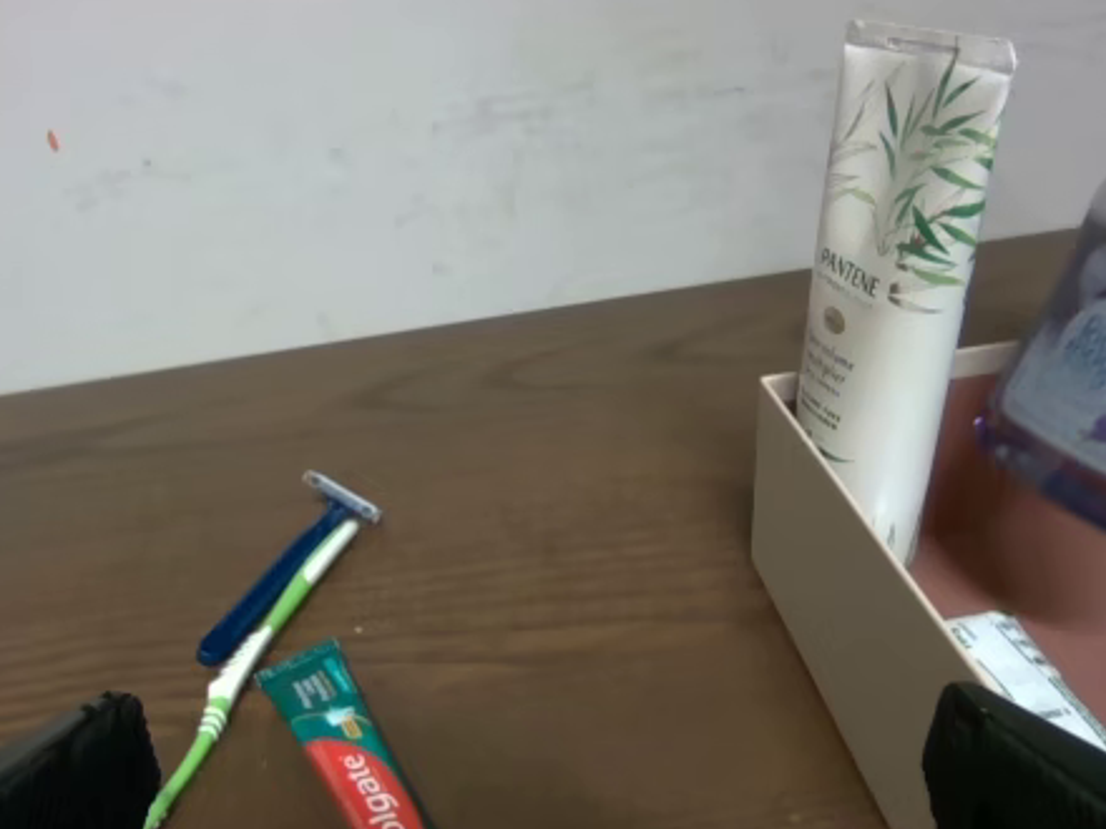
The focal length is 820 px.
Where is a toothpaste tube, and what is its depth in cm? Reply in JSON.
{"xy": [315, 692], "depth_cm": 30.9}
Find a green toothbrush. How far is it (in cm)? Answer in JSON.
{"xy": [229, 679], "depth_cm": 32.2}
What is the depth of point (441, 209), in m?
0.577
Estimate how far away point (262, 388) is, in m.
0.565
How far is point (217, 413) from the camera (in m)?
0.539
